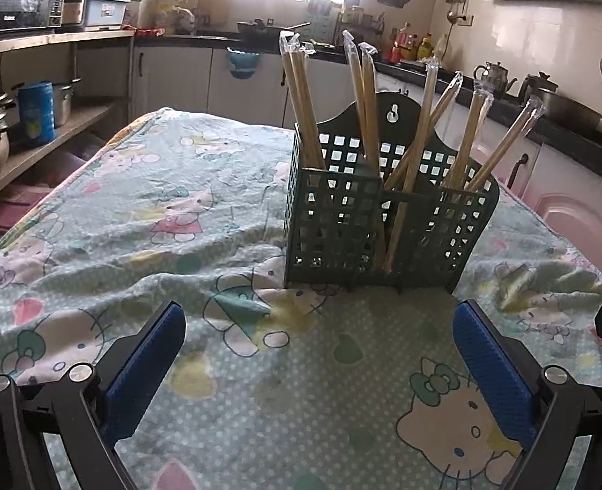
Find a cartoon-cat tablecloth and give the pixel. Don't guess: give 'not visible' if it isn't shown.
(291,388)
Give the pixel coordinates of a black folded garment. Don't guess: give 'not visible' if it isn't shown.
not visible
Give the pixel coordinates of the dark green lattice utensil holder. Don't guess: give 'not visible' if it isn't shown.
(344,222)
